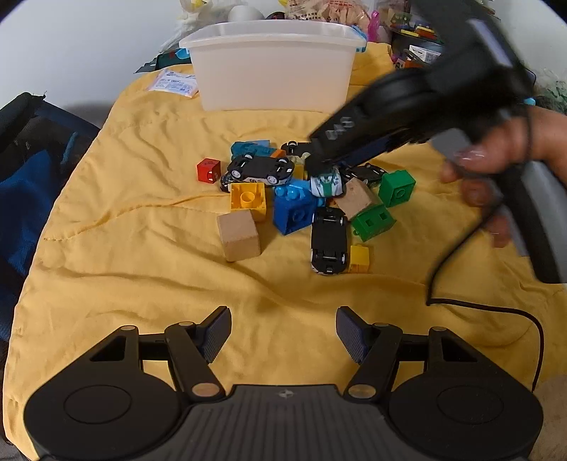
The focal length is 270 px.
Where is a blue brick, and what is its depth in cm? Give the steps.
Pixel: (296, 211)
Edges: (273, 215), (313, 213)
Size in pixels = sqrt((313 - 273)**2 + (215 - 213)**2) = 40 px
Physical size ~ 3.7 cm
Distance = focal length * physical size / size in pixels = 270 * 3.7 / 40 = 25.0 cm
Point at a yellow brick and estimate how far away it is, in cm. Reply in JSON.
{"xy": [247, 199], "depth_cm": 23.4}
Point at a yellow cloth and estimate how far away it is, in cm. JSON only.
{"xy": [124, 212], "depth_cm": 24.9}
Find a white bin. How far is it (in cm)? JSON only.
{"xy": [273, 65], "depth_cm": 31.9}
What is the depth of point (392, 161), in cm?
31.1
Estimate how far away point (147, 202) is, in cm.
25.6
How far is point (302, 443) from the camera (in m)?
0.044
